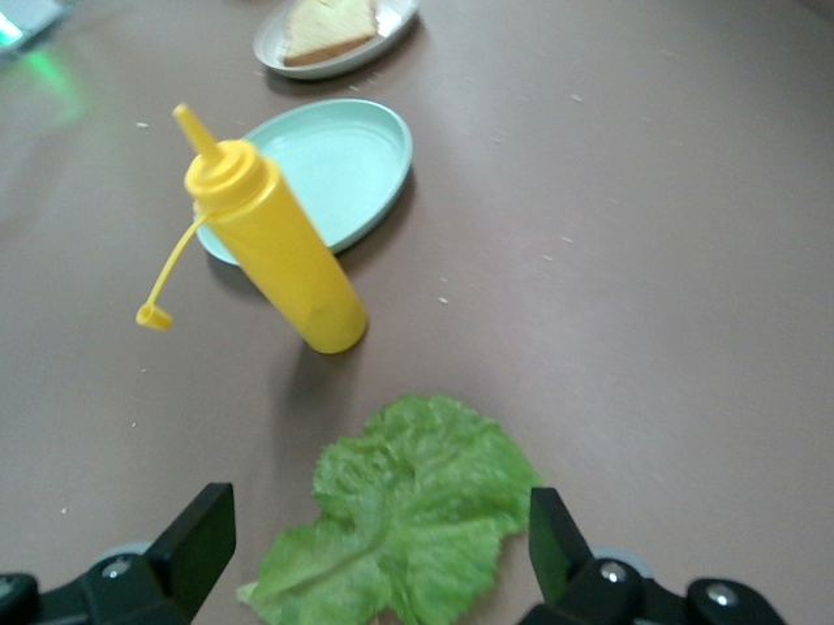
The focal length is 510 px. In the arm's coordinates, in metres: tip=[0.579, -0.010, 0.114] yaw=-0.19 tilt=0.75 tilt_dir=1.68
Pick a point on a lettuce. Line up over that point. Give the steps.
Lettuce: pixel (405, 521)
Going straight down, the gripper lands at: (453, 546)
Gap right in the picture ≈ -0.026 m
Gap up in the picture ≈ 0.014 m
Picture right, in the arm's axes = (cos(yaw), sin(yaw)) = (cos(-0.19), sin(-0.19)) = (0.982, -0.189)
Picture up, in the arm's axes = (-sin(yaw), cos(yaw)) = (0.189, 0.982)
Move = gap right * picture right + gap up * picture up = -0.026 * (0.982, -0.189) + 0.014 * (0.189, 0.982) = (-0.023, 0.019) m
Goal = tip + move = (0.579, -0.010) + (-0.023, 0.019) = (0.556, 0.009) m
Length of the move = sqrt((-0.023)^2 + 0.019^2) = 0.030 m
Lined up to begin with (within 0.02 m)? 0.030 >= 0.02, so no
